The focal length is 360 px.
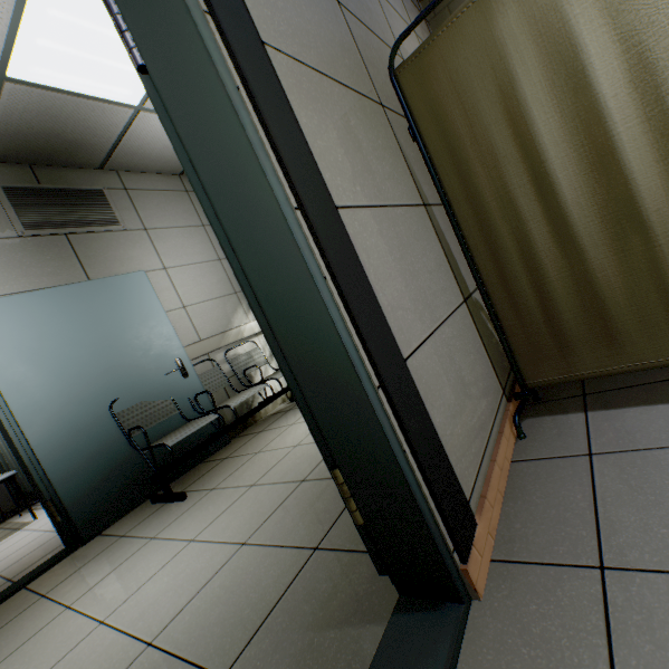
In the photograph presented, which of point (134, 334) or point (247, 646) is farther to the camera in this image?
point (134, 334)

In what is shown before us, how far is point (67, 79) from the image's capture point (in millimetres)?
2776

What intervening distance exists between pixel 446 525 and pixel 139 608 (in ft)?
5.16

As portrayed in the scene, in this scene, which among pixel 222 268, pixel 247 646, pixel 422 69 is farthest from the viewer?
pixel 222 268

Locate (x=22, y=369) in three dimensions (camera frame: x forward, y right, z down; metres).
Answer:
(2.83, -2.44, 0.27)

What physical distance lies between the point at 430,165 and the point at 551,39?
547 millimetres

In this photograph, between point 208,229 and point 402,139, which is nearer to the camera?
point 402,139

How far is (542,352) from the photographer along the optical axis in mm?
1566

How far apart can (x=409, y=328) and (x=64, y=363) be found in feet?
10.3

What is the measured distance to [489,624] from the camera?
868 millimetres

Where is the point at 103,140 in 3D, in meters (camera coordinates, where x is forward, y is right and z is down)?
(3.54, -2.24, -1.89)

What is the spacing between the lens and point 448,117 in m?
1.48

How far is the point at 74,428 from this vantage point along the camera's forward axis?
295 centimetres

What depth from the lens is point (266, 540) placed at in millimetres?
1708

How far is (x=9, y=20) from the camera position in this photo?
224 centimetres

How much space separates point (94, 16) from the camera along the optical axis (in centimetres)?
243

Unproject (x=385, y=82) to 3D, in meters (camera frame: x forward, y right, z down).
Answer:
(1.82, 0.26, -1.27)

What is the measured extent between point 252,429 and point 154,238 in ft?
8.17

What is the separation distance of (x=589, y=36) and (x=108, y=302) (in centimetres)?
377

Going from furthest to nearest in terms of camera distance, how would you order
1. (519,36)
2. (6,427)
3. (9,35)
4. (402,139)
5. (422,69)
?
(6,427) > (9,35) > (402,139) > (422,69) > (519,36)

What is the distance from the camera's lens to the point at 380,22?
2.11 metres

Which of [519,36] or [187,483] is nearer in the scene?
[519,36]

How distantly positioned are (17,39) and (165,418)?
2942mm
